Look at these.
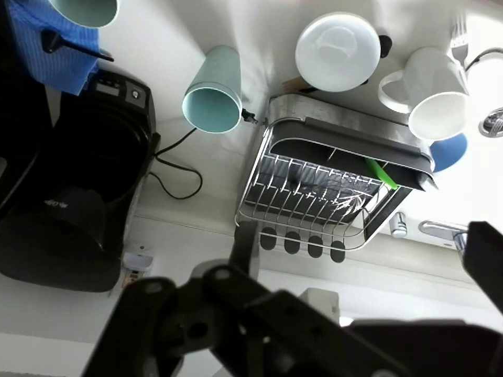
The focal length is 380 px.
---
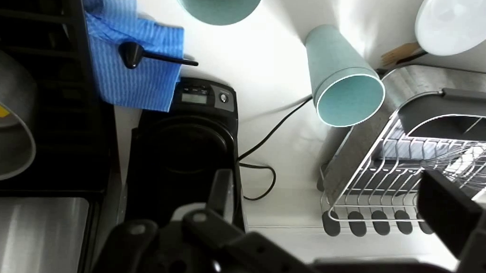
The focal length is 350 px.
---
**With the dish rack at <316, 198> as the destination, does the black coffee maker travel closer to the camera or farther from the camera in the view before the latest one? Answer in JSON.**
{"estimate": "farther"}

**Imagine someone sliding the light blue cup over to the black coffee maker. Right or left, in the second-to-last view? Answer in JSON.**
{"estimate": "left"}

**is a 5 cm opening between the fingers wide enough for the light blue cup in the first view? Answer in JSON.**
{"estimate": false}

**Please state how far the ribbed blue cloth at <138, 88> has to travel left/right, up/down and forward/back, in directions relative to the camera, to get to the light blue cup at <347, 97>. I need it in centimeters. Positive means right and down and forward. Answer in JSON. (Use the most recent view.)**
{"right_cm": 30.2, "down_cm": 2.0, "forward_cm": -4.7}

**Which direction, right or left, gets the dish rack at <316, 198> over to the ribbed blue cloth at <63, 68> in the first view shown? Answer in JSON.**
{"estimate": "left"}

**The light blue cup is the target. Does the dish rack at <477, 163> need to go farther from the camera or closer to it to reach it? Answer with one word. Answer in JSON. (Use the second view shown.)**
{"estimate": "closer"}

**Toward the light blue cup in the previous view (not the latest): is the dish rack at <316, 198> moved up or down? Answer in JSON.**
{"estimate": "up"}

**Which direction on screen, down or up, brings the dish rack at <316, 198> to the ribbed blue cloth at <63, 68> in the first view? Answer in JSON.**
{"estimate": "up"}

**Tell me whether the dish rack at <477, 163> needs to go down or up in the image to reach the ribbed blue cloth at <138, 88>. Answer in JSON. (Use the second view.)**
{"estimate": "up"}

